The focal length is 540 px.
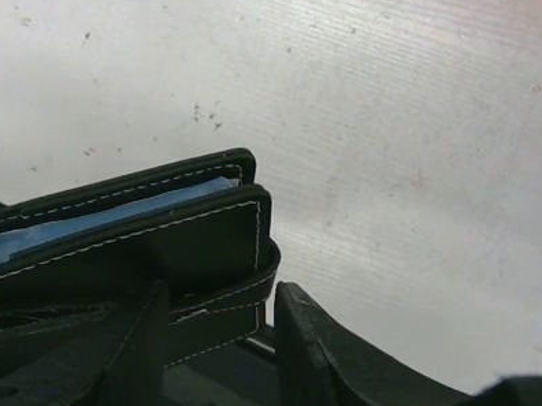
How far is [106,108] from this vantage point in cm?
37.3

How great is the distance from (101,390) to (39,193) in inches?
14.23

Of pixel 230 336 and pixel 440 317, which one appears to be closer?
pixel 230 336

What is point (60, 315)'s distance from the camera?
0.427 feet

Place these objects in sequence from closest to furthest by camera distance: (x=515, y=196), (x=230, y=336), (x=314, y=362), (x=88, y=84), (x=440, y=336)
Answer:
1. (x=314, y=362)
2. (x=230, y=336)
3. (x=515, y=196)
4. (x=440, y=336)
5. (x=88, y=84)

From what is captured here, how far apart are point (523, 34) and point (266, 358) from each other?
252 mm

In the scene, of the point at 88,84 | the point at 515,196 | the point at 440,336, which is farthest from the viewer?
the point at 88,84

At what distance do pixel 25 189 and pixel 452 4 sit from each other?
319 millimetres

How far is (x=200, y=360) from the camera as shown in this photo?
0.382 metres

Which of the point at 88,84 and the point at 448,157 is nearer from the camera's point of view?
the point at 448,157

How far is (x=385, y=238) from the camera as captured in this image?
13.29 inches

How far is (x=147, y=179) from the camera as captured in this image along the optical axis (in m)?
0.125

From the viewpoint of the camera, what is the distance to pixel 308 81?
336 millimetres

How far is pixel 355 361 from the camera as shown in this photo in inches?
3.46

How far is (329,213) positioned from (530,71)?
137 millimetres

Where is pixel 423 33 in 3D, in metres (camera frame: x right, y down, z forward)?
(0.086, -0.096, 0.316)

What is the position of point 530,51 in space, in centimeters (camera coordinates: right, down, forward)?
(14.0, -8.2, 30.4)

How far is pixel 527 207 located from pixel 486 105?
0.062 m

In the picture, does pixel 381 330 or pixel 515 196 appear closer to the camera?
pixel 515 196

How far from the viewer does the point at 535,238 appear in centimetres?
31.6

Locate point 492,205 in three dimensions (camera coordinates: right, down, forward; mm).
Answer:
(127, 2, 320)

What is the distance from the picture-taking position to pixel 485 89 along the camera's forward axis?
12.29 inches

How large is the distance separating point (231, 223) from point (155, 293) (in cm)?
2.5
